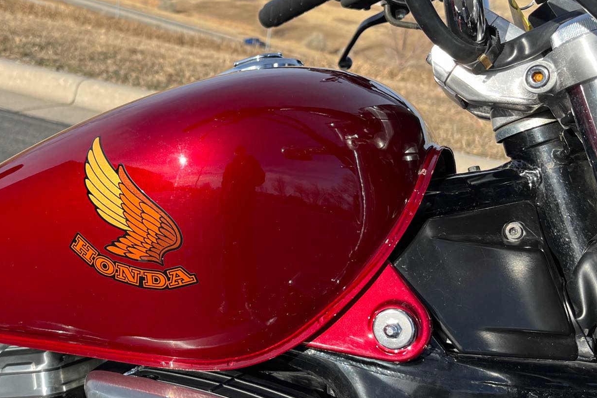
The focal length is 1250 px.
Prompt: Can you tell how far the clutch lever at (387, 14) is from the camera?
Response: 129.7 centimeters

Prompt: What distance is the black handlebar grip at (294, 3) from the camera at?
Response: 144.3 centimeters

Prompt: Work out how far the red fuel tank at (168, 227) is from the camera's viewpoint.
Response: 117.4 centimeters

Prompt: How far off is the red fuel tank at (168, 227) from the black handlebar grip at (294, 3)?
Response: 39.6 centimeters

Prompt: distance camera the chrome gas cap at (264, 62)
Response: 133.2 centimeters

